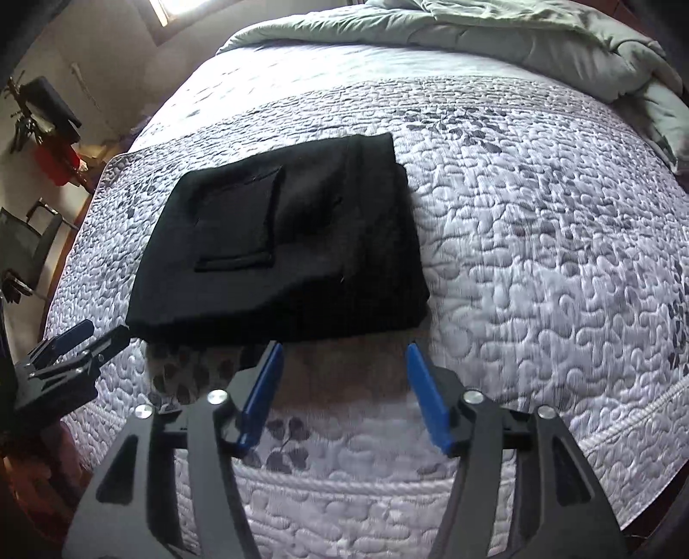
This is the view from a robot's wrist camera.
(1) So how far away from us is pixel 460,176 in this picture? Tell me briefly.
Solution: Somewhere near 9.8 inches.
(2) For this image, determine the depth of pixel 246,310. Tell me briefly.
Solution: Depth: 7.0 inches.
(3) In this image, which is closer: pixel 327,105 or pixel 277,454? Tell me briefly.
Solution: Looks like pixel 277,454.
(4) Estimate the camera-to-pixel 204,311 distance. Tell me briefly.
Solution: Roughly 7.4 inches from the viewpoint.
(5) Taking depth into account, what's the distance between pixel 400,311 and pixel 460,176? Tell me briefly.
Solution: ~6.8 inches
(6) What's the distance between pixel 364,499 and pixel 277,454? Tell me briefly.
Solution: Around 3.1 inches, point to point.
